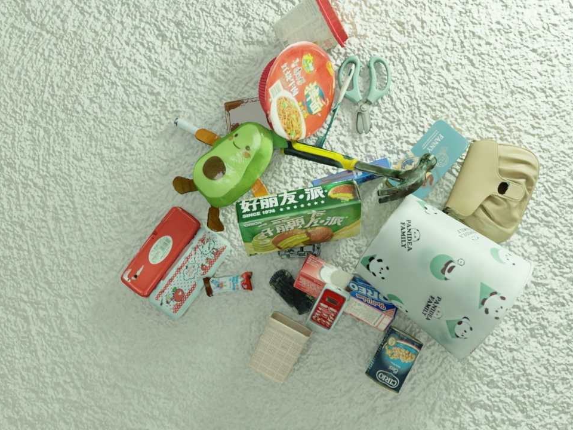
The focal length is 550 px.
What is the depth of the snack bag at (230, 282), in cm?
114.2
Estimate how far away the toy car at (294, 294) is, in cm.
112.9
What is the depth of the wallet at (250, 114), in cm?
116.2
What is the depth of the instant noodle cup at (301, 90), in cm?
110.3
